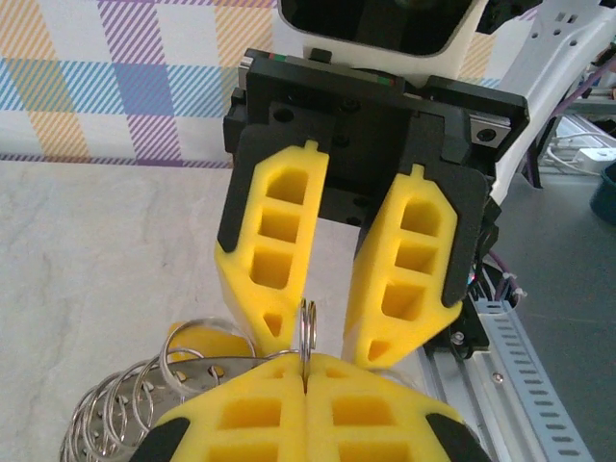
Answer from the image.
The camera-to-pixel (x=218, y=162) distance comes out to 0.728 m.
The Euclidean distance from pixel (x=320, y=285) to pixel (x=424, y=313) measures 0.372 m.
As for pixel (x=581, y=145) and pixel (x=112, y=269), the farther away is pixel (x=581, y=145).
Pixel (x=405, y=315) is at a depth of 0.103 m.
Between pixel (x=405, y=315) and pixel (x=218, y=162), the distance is 0.672 m.
